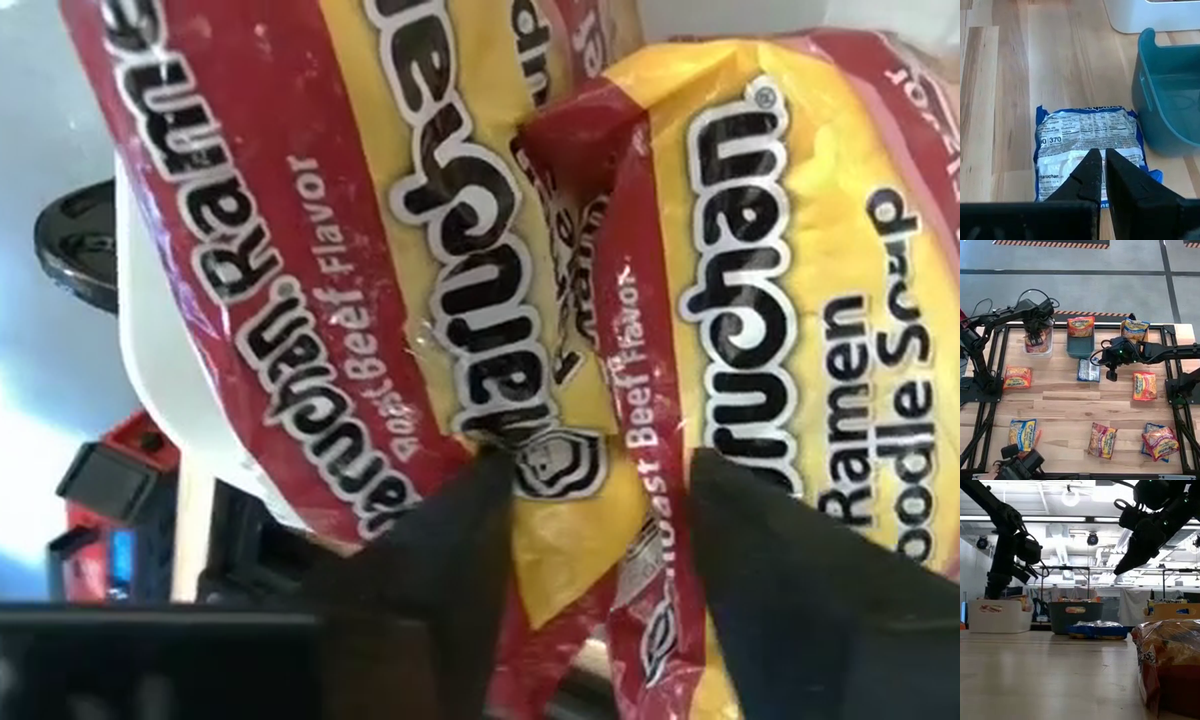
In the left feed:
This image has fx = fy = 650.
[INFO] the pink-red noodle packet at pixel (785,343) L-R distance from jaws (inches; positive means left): -1.0
